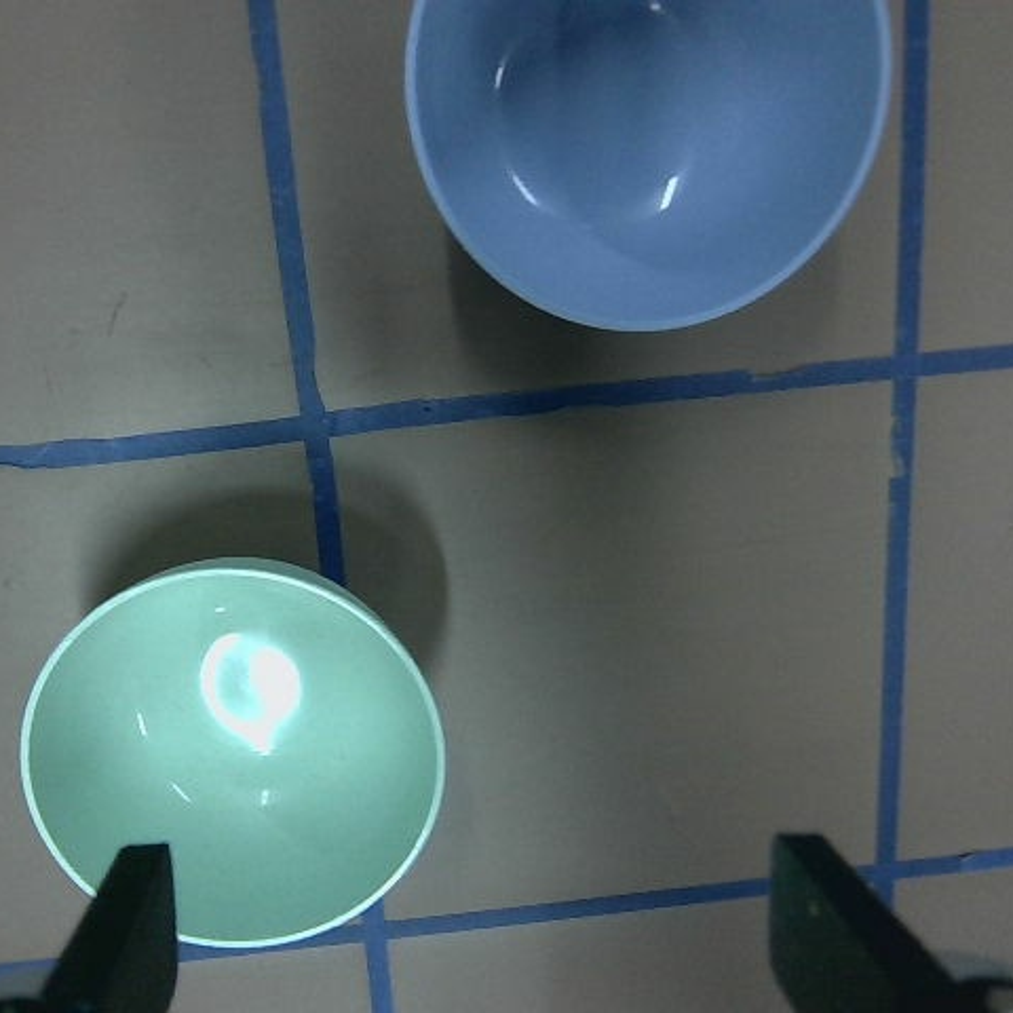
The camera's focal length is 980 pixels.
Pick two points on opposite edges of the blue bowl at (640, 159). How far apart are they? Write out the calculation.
Physical size ~ 14.1 cm
Opposite edges: (421, 165), (868, 165)
Size in pixels = 868 - 421 = 447 px
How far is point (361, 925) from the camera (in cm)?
45.3
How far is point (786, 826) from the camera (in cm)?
45.0
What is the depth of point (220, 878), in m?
0.39
